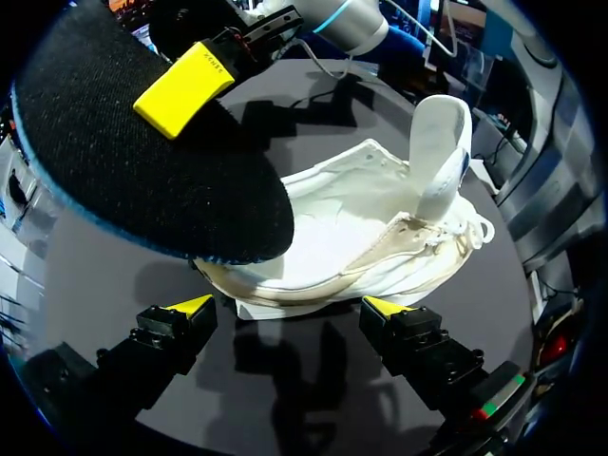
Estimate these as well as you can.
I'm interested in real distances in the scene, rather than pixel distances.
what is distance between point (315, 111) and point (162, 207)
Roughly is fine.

38 cm

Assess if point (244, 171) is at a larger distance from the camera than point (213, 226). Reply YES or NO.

YES

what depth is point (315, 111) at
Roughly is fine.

35 cm

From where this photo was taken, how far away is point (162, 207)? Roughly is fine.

5 cm

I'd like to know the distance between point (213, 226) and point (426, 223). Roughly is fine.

11 cm

